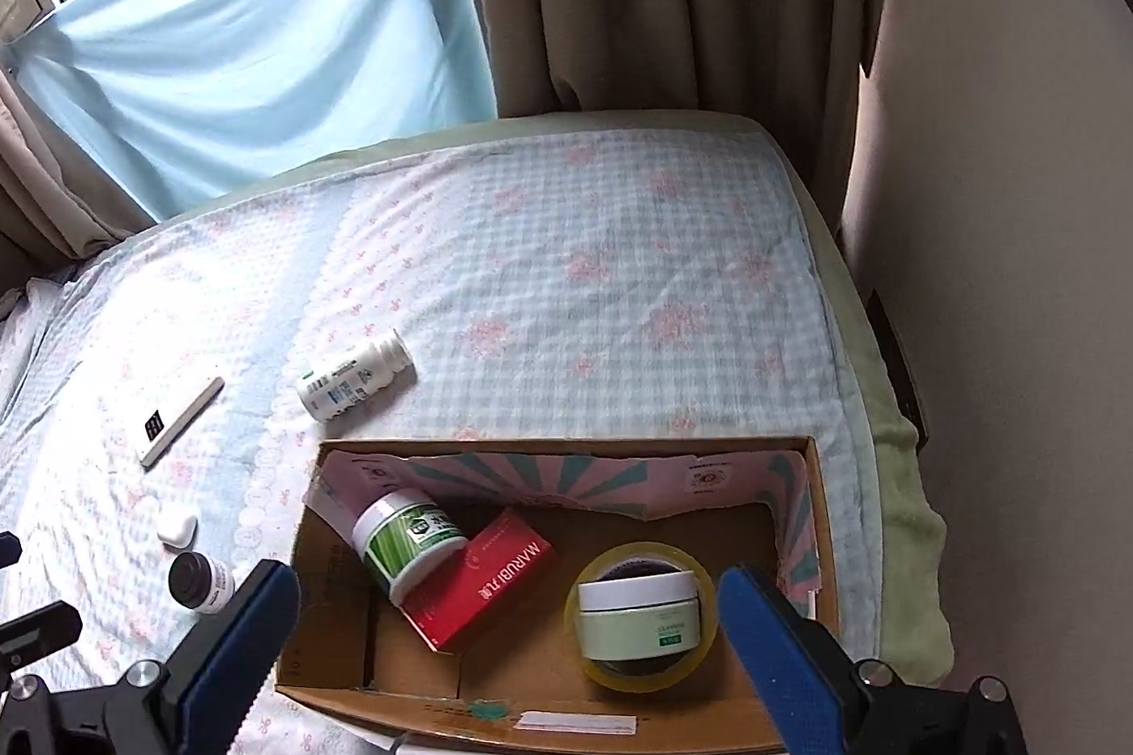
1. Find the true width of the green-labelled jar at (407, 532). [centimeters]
About 6.3 centimeters.
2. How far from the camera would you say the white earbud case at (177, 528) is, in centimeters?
About 42.9 centimeters.
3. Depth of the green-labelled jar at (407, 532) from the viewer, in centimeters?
About 31.2 centimeters.
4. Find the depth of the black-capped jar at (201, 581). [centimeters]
About 36.6 centimeters.
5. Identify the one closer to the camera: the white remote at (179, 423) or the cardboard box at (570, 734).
The cardboard box.
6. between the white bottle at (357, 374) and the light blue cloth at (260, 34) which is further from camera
The light blue cloth.
